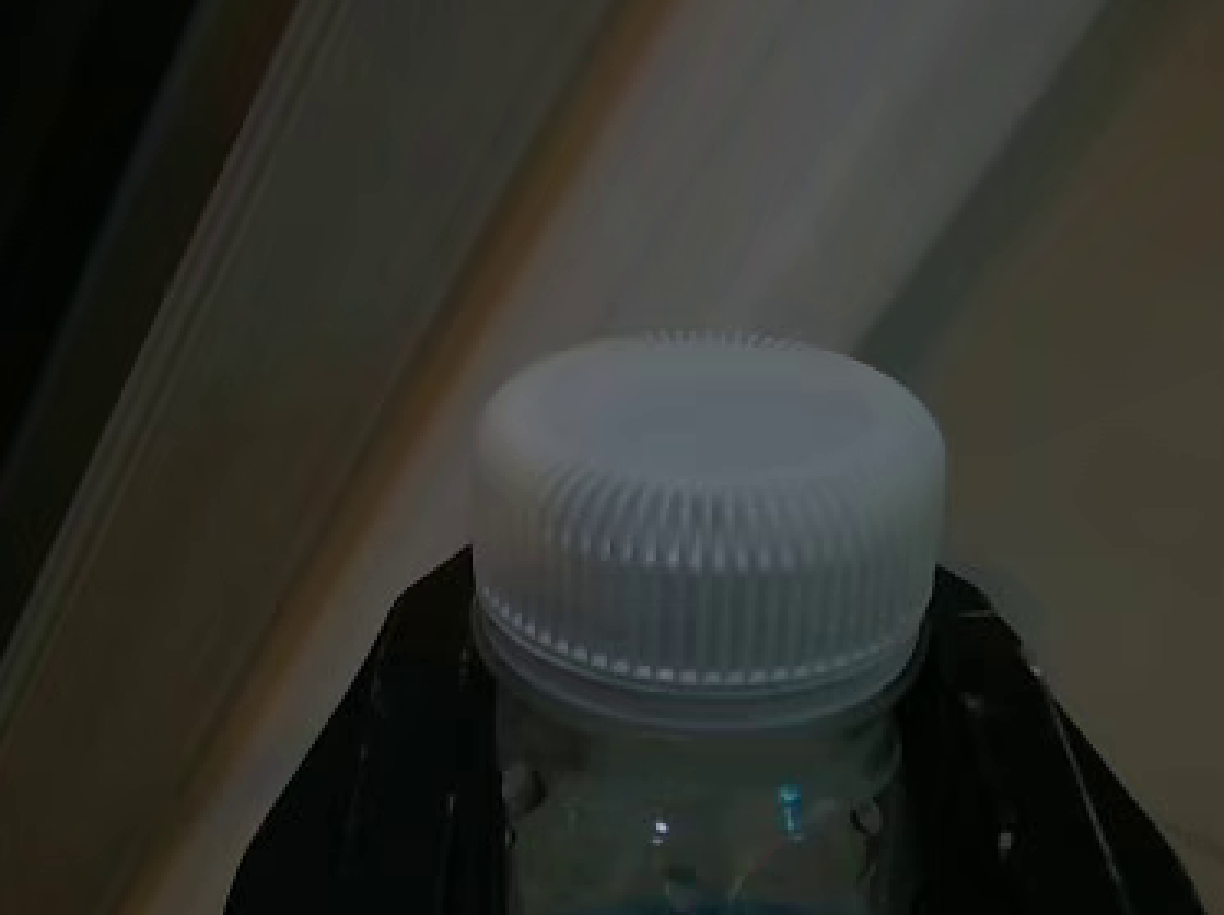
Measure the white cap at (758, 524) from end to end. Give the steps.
Actual size ≈ 2.6 cm
Edges: (477, 524), (940, 524)
Apparent size = 940 − 477 = 463 px
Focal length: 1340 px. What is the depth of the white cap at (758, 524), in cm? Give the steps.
Distance = focal length × actual size ÷ apparent size = 1340 × 2.6 ÷ 463 = 7.5 cm
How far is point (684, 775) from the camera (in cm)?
7.3
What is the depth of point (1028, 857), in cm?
6.9
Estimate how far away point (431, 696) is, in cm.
7.7
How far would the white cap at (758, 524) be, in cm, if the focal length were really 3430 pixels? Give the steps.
Distance = focal length × actual size ÷ apparent size = 3430 × 2.6 ÷ 463 = 19.3 cm
